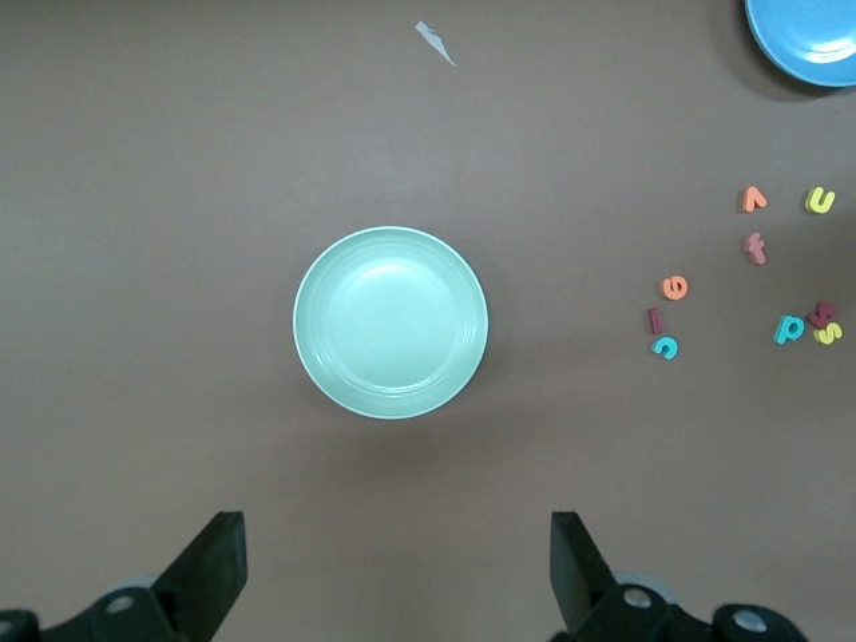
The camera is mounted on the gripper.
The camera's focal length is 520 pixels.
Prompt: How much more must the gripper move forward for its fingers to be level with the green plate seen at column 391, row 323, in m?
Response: 0.389 m.

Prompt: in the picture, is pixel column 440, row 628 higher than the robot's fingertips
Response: No.

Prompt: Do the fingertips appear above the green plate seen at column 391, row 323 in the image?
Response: No.

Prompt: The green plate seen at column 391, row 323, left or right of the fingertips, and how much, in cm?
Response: 3.4 cm to the left.

